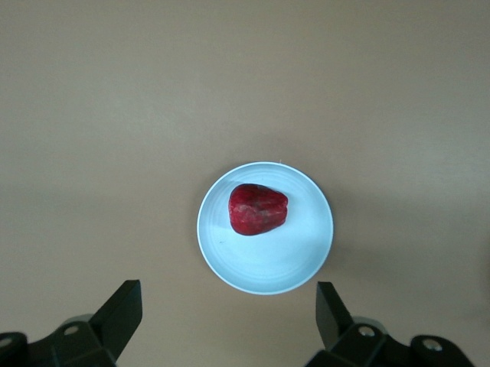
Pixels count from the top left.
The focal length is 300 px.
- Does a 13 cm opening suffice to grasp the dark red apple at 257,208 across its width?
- yes
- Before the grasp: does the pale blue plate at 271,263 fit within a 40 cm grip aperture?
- yes
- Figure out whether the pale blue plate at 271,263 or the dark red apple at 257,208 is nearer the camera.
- the dark red apple
